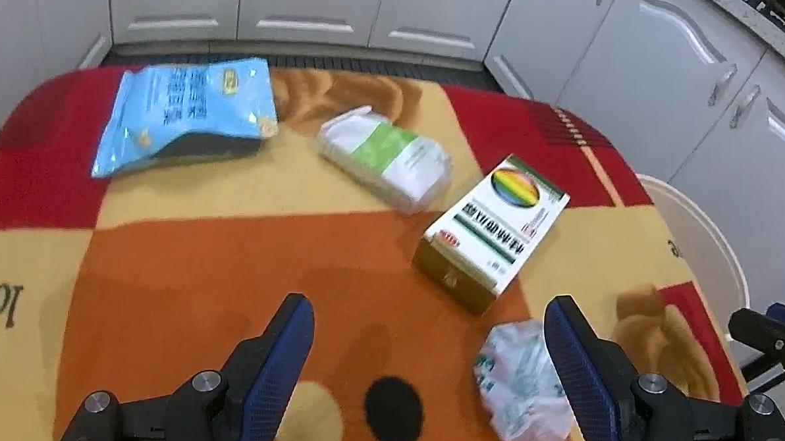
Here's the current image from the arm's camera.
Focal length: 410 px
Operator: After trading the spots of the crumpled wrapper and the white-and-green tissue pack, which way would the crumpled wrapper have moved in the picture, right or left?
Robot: left
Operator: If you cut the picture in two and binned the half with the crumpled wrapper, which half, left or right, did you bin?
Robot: right
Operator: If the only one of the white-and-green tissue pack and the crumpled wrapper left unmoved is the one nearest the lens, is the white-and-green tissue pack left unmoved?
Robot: no
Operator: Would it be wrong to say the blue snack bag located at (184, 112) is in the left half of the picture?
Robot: no
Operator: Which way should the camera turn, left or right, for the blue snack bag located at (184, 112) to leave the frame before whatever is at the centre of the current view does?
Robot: right
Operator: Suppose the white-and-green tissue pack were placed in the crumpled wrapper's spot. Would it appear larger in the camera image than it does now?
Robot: yes
